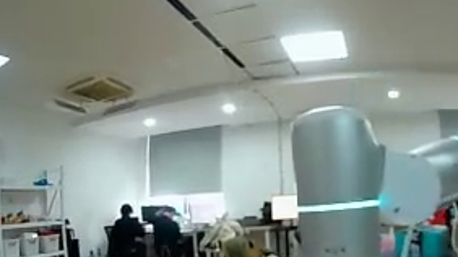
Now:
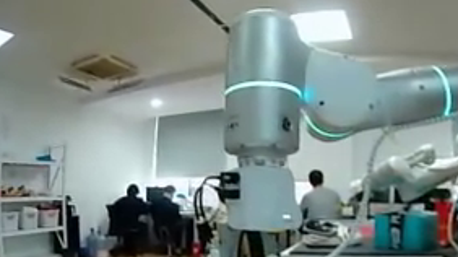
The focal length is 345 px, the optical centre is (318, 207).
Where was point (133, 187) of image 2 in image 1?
[127, 207]
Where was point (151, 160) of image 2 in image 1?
[144, 179]
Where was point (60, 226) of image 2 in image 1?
[61, 251]
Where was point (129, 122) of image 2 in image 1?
[121, 142]
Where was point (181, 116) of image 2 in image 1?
[173, 134]
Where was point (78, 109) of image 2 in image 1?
[72, 131]
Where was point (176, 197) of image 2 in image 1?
[174, 216]
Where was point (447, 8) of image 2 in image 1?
[439, 26]
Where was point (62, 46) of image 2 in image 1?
[59, 69]
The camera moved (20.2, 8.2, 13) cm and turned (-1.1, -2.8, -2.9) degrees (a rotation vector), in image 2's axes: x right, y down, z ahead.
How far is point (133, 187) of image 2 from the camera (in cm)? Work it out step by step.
In image 1: (127, 207)
Lens distortion: too large to triangulate
Estimated depth ≈ 510.3 cm
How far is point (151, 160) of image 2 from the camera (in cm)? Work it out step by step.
In image 1: (144, 179)
Lens distortion: too large to triangulate
Estimated depth ≈ 554.1 cm
